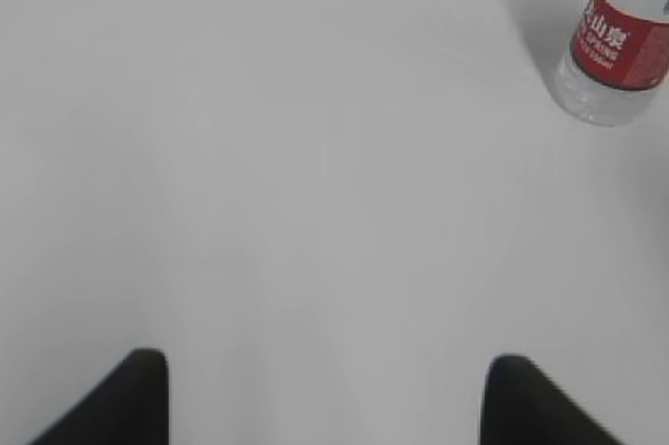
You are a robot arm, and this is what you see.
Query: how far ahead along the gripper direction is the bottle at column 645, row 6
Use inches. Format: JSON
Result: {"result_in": 12.6}
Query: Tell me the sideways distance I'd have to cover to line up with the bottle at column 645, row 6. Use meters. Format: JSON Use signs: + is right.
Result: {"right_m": 0.172}
